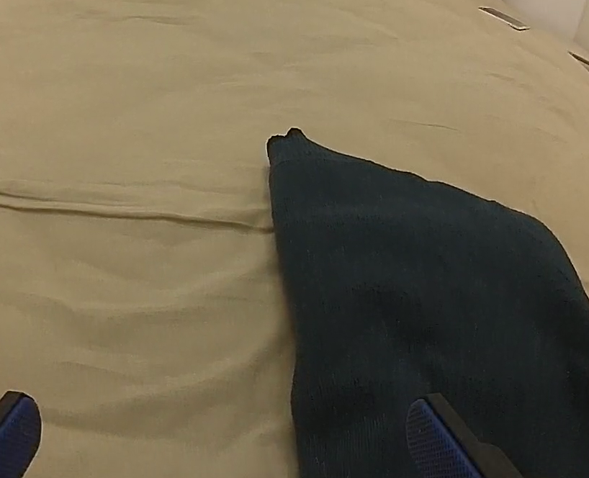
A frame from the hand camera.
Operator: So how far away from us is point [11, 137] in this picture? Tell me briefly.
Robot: It's about 13.9 inches away.
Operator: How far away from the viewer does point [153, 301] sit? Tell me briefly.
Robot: It's roughly 9.9 inches from the lens.
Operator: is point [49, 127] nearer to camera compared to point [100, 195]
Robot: No
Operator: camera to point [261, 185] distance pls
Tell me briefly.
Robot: Around 13.8 inches.
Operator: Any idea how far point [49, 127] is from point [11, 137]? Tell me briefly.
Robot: Somewhere around 1.5 inches.
